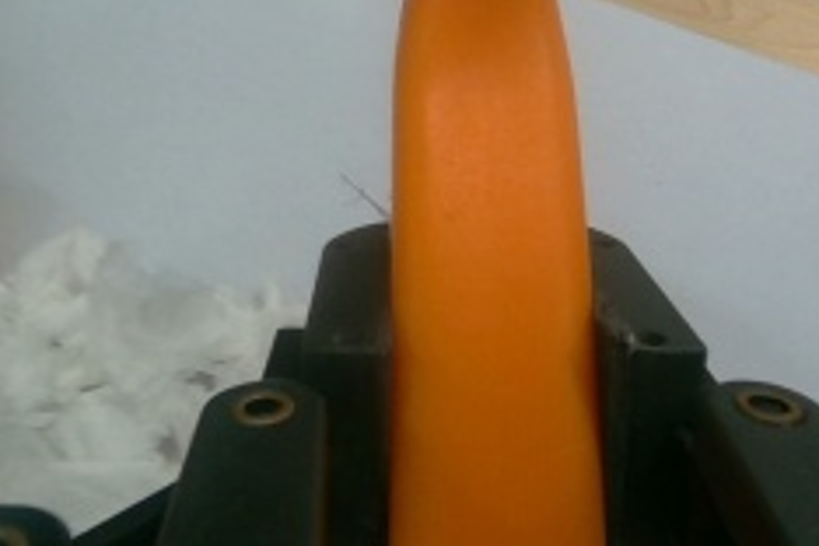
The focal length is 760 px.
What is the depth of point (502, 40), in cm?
9.6
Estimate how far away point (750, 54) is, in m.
0.333
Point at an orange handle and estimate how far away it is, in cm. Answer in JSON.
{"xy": [498, 491], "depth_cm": 7.7}
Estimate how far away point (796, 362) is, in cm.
22.9
